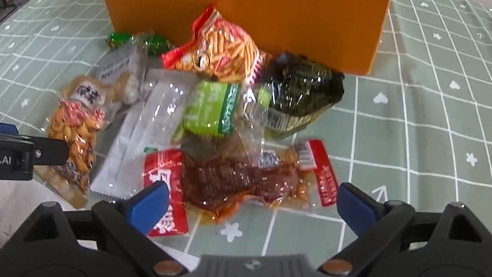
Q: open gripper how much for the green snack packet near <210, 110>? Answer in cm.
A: 3.2 cm
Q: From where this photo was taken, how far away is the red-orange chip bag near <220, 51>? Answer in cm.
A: 21.0 cm
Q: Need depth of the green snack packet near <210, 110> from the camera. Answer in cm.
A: 18.2 cm
